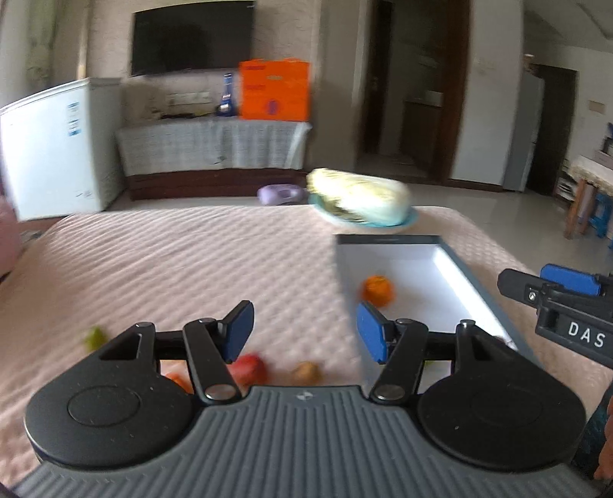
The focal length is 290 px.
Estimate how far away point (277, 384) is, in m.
0.24
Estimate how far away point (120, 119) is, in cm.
164.6
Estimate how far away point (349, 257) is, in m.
0.41
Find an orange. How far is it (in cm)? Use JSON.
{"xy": [377, 289], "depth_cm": 31.9}
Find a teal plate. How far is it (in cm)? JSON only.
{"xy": [410, 220], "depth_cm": 50.6}
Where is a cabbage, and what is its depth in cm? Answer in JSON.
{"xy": [360, 199], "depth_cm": 51.2}
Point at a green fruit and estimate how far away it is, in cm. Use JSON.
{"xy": [94, 337], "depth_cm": 22.4}
